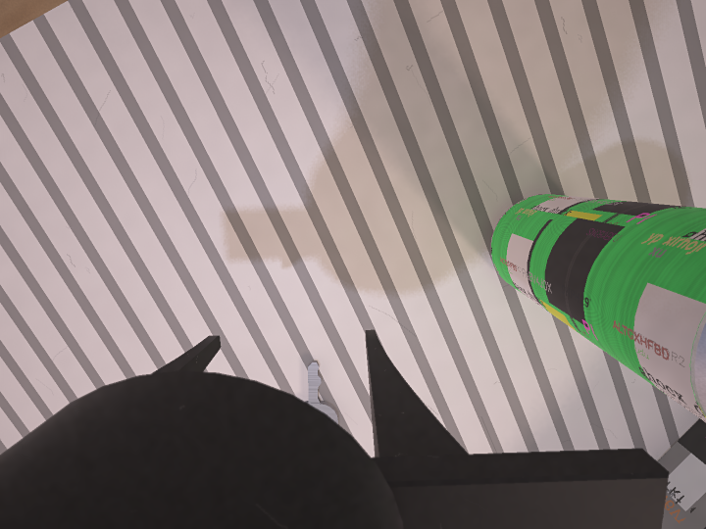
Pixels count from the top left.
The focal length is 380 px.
Q1. How big is the sideways gap from the hand to the point at column 677, row 528, and which way, in cm? A rough figure will do.
A1. right 20

Q2. State the lateral offset of the can with respect to the gripper tips. Report lengths in cm. A rough figure will do.
A2. right 10

Q3. distance from fingertips to the point at column 192, row 270, in cm? A rough figure will do.
A3. 10

Q4. Work out whether, in its camera frame, the gripper shifts up or down to point straight at the can.
A4. up

